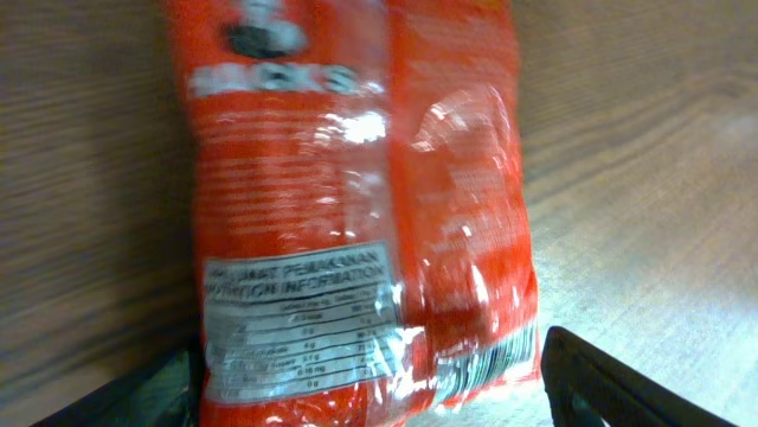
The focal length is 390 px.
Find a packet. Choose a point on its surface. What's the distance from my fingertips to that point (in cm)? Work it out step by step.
Where the fingertips would meet: at (376, 350), depth ≈ 9.5 cm
Packet: at (354, 178), depth ≈ 8.7 cm
Ahead = object depth − fingertip depth = 8.7 − 9.5 = -0.8 cm
Right of the fingertips ≈ -0.5 cm
Down from the fingertips ≈ -4.2 cm
Distance = √(ahead² + right² + down²) = √((-0.8)² + (-0.5)² + (-4.2)²) = 4.3 cm
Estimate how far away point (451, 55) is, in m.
0.099
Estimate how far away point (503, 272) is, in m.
0.107
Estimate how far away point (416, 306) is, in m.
0.093
